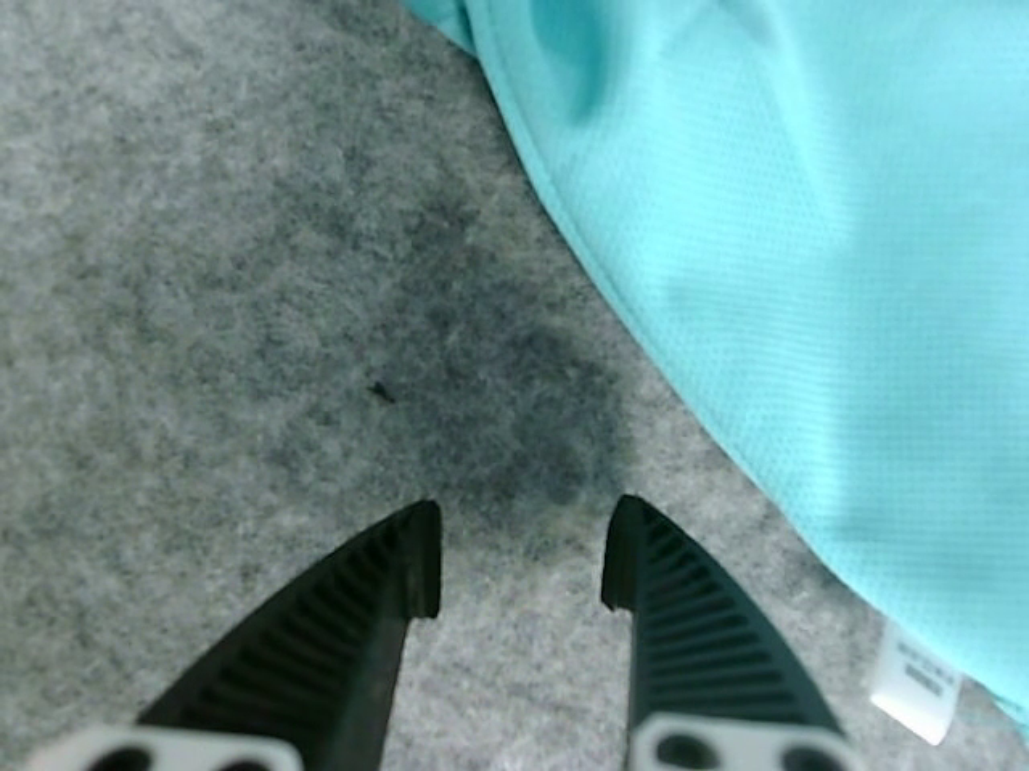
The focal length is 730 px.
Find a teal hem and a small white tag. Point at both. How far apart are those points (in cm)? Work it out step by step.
Teal hem: pixel (635, 328), depth ~ 13.6 cm
Small white tag: pixel (918, 683), depth ~ 13.9 cm
Gap in the image plane ~ 8.7 cm
Depth gap = 13.9 - 13.6 = 0.3 cm
Distance = sqrt(gap in the image plane**2 + depth gap**2) = sqrt(8.7**2 + 0.3**2) = 8.7 cm
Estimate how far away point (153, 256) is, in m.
0.131
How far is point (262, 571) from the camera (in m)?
0.131
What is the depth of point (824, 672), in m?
0.139
